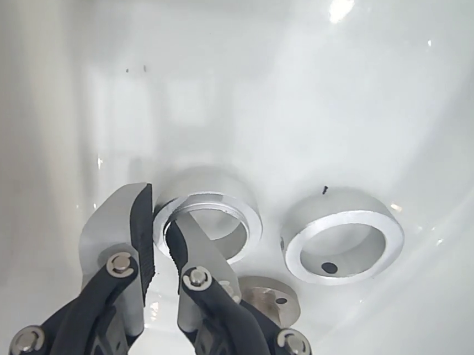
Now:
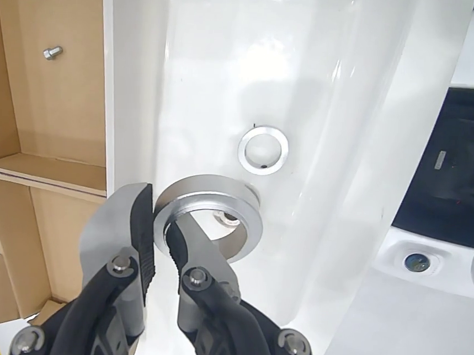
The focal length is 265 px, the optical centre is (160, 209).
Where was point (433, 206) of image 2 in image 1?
hidden
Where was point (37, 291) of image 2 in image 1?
out of view
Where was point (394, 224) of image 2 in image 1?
hidden
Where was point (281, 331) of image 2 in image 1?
on the gripper
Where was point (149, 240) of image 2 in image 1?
on the gripper
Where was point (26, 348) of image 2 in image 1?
on the gripper
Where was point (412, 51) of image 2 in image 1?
out of view
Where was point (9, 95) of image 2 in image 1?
out of view
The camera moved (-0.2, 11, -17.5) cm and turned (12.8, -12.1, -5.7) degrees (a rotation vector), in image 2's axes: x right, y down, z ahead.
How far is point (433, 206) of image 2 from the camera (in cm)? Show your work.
Same point in image 1: hidden, so can't triangulate
Estimated depth ≈ 56.5 cm
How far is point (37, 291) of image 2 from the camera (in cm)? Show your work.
Same point in image 1: out of view, so can't triangulate
Estimated depth ≈ 51.8 cm
